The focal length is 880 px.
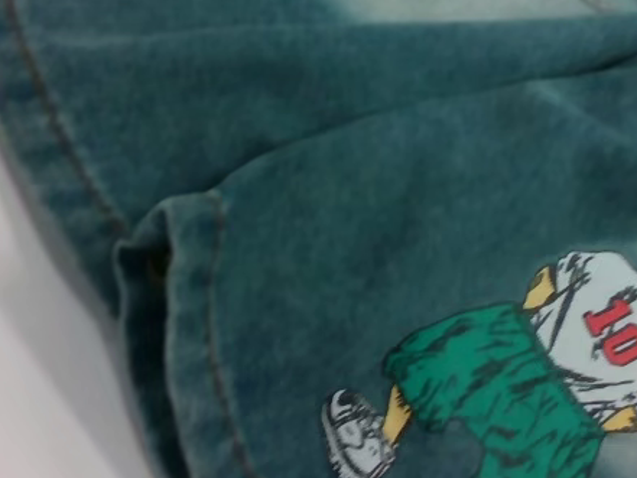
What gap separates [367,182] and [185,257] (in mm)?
63

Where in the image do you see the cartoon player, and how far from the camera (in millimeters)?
[545, 397], 258 millimeters

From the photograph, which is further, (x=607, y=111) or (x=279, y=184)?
(x=607, y=111)

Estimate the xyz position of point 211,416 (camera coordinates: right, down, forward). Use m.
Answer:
(-0.025, 0.042, 0.210)

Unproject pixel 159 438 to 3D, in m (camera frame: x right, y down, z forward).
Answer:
(-0.037, 0.047, 0.208)

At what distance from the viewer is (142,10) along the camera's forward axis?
268 millimetres

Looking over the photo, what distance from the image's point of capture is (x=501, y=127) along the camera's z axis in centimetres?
27.4

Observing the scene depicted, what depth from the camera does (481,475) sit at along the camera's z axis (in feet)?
0.775

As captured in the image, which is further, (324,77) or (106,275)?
(324,77)

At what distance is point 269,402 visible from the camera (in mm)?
218

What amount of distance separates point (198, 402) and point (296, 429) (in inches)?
1.02

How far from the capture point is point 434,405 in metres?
0.240

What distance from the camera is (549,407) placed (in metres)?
0.257

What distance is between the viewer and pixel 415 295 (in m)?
0.250

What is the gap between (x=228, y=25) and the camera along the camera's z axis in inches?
11.01

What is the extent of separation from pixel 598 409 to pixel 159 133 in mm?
152

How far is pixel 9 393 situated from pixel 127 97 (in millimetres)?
88
